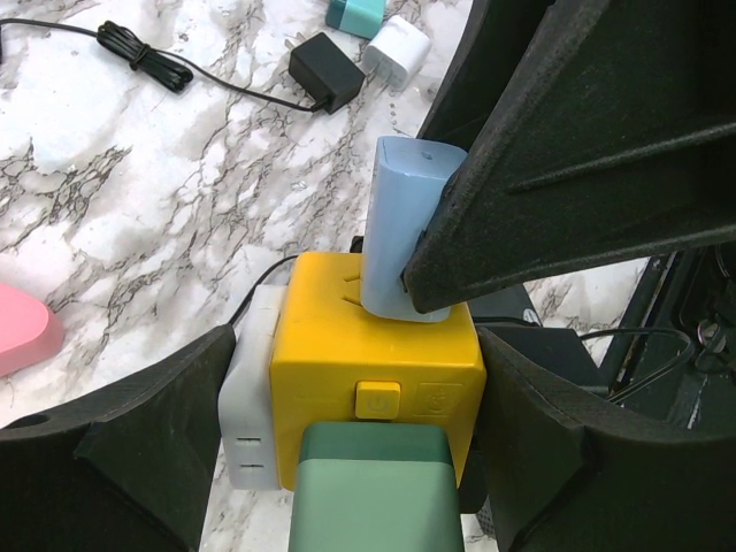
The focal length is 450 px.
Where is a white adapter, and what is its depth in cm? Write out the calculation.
Location: (395, 54)
Edges: (380, 76), (415, 26)
Span in pixels = √((415 − 380)² + (76 − 26)²) = 61 px
Physical span ≈ 4.8 cm
Depth = focal length × physical span / span in pixels = 450 × 4.8 / 61 = 35.4 cm
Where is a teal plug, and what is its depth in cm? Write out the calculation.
Location: (359, 17)
Edges: (326, 19), (382, 19)
Span in pixels = 382 − 326 = 56 px
Physical span ≈ 4.7 cm
Depth = focal length × physical span / span in pixels = 450 × 4.7 / 56 = 37.8 cm
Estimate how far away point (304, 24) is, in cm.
37.2
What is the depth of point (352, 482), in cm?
11.1
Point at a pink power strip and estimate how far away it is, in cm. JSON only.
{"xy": [31, 334], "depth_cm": 23.3}
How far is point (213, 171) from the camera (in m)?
0.32
